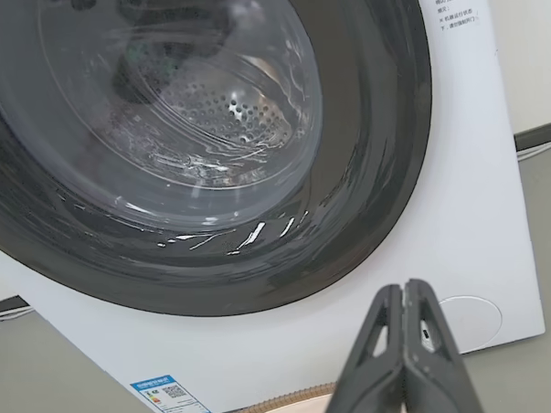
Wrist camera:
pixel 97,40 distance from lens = 467 millimetres
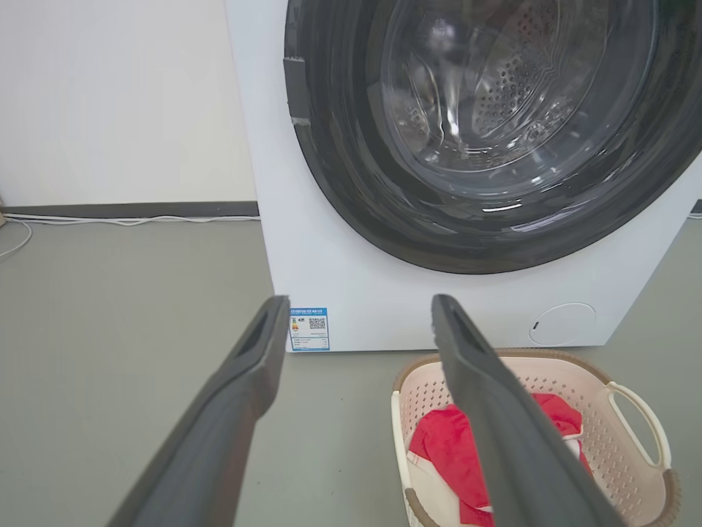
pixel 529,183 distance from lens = 459 millimetres
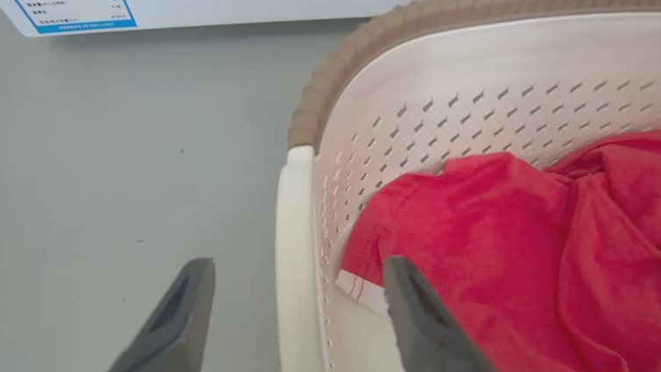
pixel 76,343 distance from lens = 242 millimetres
